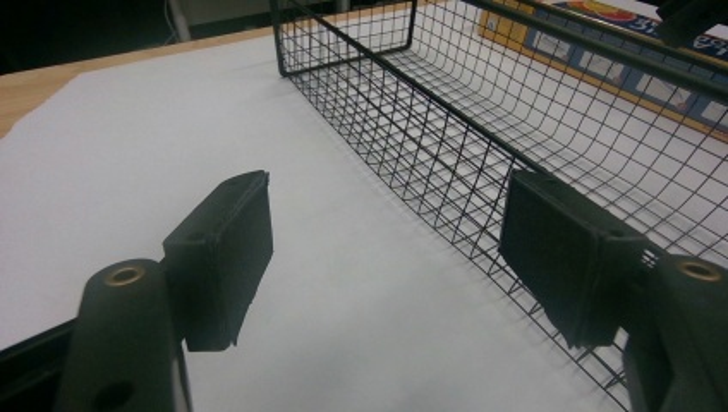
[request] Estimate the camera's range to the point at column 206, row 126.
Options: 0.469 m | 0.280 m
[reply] 0.280 m
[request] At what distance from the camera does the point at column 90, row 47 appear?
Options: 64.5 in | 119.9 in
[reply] 64.5 in
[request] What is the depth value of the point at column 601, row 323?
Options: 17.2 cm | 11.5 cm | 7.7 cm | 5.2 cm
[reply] 7.7 cm
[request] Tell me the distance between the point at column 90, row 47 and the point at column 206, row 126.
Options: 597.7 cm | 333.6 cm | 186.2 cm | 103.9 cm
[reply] 186.2 cm
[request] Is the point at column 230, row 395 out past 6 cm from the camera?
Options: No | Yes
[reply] Yes
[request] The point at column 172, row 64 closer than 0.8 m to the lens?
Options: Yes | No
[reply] Yes
